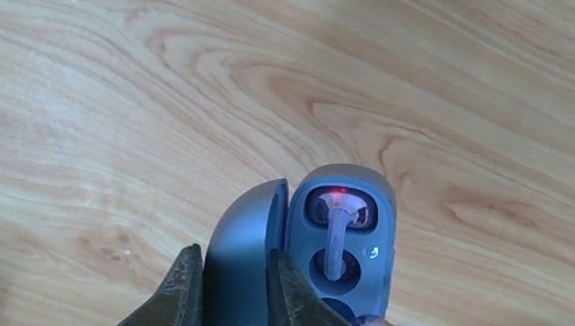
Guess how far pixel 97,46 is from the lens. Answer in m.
0.252

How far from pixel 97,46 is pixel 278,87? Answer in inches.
3.2

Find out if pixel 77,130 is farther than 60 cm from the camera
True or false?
false

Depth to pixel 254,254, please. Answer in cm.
12.8

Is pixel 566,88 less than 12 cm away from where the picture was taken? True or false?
false

